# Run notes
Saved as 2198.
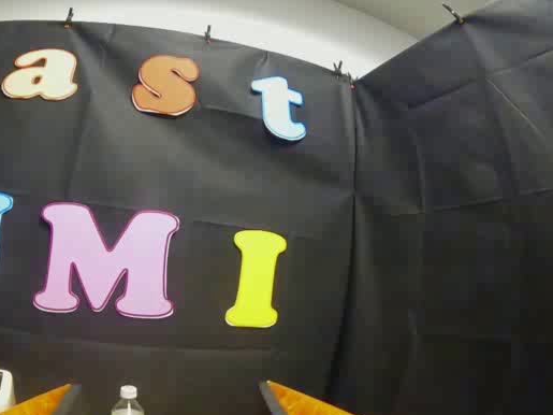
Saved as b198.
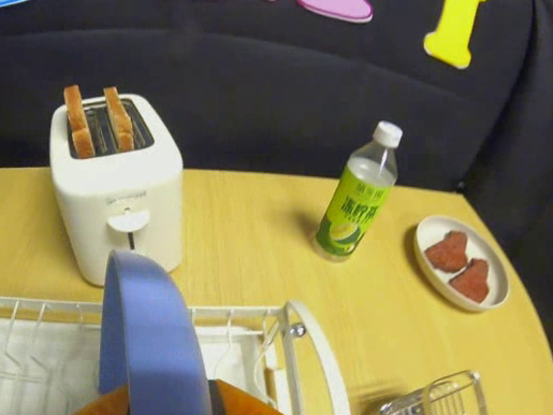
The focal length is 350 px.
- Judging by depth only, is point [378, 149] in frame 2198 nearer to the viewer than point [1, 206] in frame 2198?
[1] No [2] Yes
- 1
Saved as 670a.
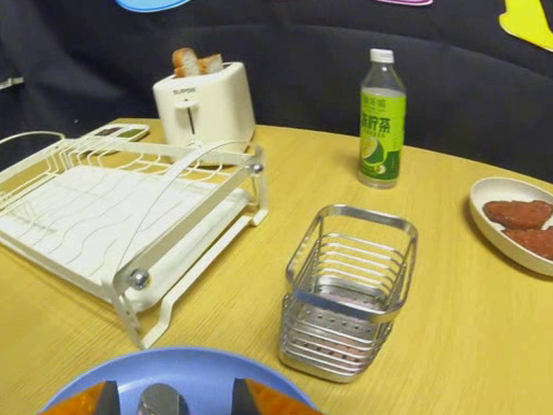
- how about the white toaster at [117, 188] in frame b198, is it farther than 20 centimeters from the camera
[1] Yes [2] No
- 1
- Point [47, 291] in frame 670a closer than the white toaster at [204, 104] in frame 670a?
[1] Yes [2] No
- 1
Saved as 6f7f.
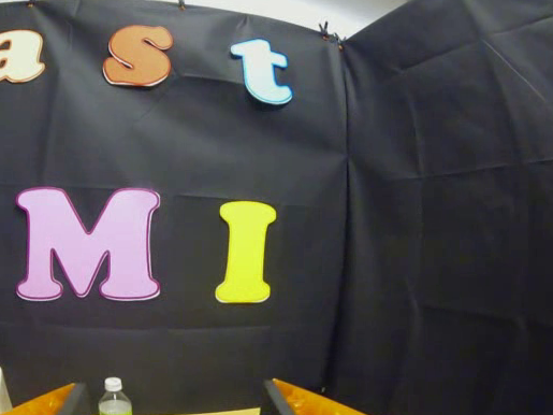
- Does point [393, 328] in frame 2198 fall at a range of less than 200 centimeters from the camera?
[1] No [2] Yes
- 2
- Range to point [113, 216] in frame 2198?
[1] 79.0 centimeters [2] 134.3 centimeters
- 1
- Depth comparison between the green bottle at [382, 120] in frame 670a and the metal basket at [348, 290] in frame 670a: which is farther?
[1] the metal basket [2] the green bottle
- 2
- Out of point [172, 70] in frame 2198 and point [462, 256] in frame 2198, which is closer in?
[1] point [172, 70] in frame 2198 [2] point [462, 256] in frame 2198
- 2
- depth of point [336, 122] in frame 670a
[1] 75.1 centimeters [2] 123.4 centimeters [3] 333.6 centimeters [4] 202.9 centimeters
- 1
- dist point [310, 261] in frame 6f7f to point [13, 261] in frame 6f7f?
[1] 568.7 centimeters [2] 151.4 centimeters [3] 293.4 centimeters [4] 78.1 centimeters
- 4
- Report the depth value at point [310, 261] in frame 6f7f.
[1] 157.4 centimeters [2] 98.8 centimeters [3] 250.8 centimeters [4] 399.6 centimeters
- 2
